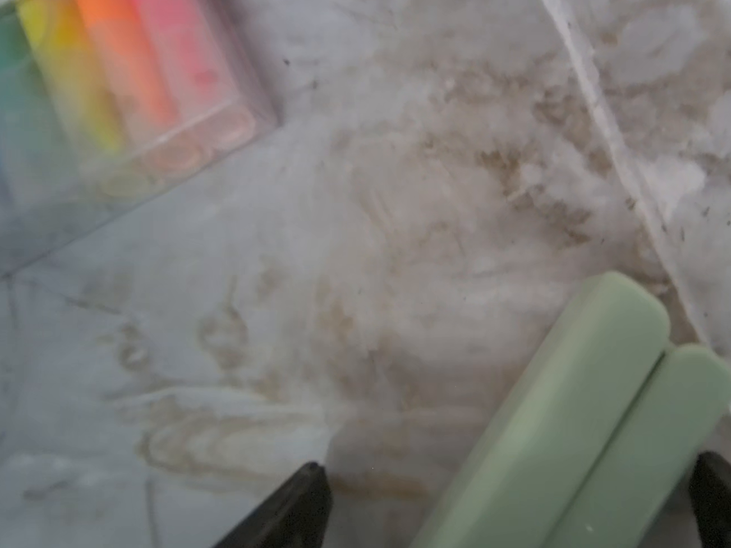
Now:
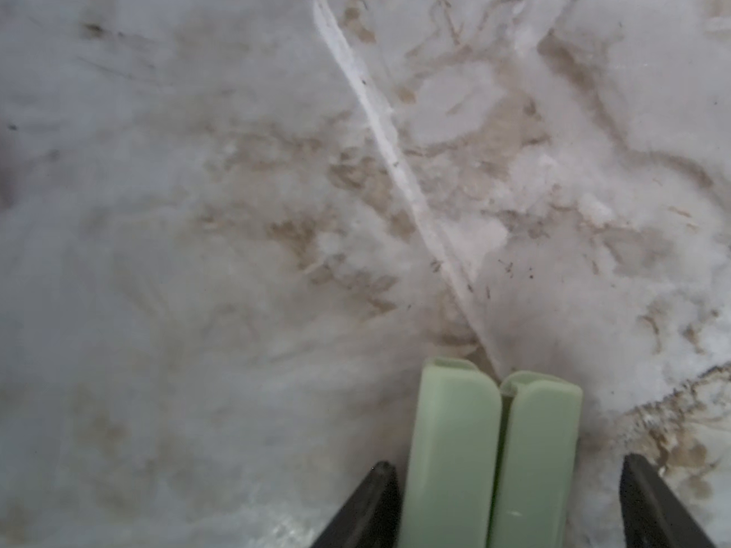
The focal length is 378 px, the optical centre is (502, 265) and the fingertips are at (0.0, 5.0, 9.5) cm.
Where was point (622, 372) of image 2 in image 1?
out of view
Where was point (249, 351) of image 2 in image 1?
[456, 266]
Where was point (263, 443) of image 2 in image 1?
[465, 351]
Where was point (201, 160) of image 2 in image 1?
[426, 93]
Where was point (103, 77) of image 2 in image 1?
[353, 20]
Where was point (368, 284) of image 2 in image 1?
[565, 215]
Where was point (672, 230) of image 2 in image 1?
out of view
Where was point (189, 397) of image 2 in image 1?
[405, 300]
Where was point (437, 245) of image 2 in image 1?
[632, 183]
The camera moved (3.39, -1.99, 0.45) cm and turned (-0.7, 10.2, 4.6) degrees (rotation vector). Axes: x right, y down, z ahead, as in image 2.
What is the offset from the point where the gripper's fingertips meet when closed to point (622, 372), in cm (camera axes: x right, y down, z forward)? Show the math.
In image 1: out of view, so can't triangulate
Depth by eye ~ 11.1 cm
Right of the camera ~ 3.5 cm
Down from the camera ~ 2.9 cm
From the fingertips = (right, down, depth) - fingertips = (3.5, 2.9, 11.1) - (0.0, 5.0, 9.5) = (3.5, -2.1, 1.6) cm
Between the fingers? no
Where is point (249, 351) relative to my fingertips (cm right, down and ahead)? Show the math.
In image 1: (456, 266)
Lens distortion: small
With the camera's turn undone = (456, 266) rotated by (0.7, -10.2, -4.6) degrees = (386, 268)
Disparity in x = 386 - 249 = 137 px
Pixels from centre = 386 - 502 = -116 px
Depth = (focal length * move right - pixels from centre * move ahead) / disparity = (378 * 3.39 - (-116) * 0.45) / 137 = (1281.42 - (-52.2)) / 137 = 1333.62 / 137 = 9.7 cm
Right of the camera = (x - centre x) * depth / focal length = (249 - 502) * 9.7 / 378 = -6.5 cm
Down from the camera = (y - centre y) * depth / focal length = (351 - 265) * 9.7 / 378 = 2.2 cm
From the fingertips = (right, down, depth) - fingertips = (-6.5, 2.2, 9.7) - (0.0, 5.0, 9.5) = (-6.5, -2.8, 0.2) cm
Between the fingers? no
